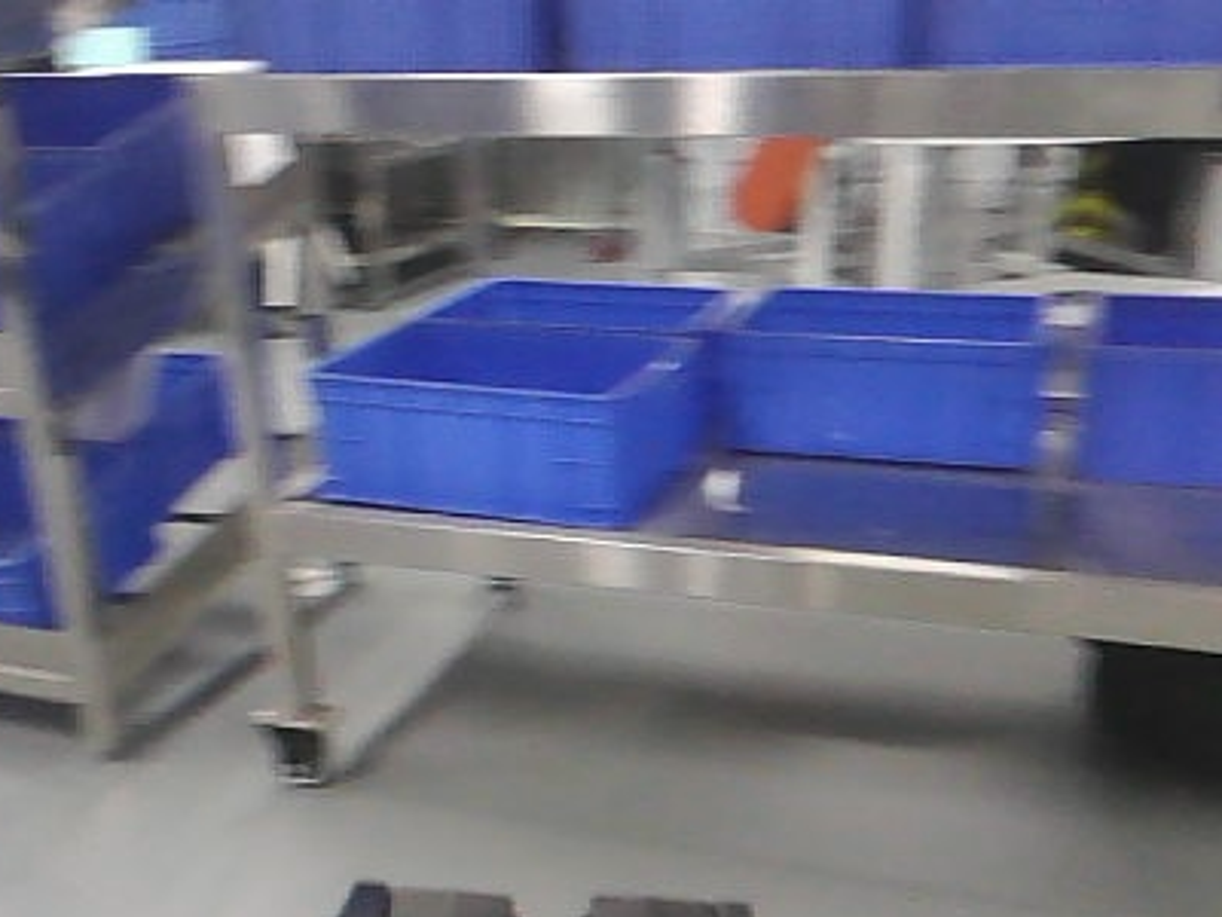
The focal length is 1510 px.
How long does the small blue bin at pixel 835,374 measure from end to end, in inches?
about 14.6 in
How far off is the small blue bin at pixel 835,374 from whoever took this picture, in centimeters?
about 177.7 cm
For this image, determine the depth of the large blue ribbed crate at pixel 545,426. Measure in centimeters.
about 169.6 cm
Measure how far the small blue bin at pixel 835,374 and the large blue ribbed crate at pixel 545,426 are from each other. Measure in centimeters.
about 35.9 cm
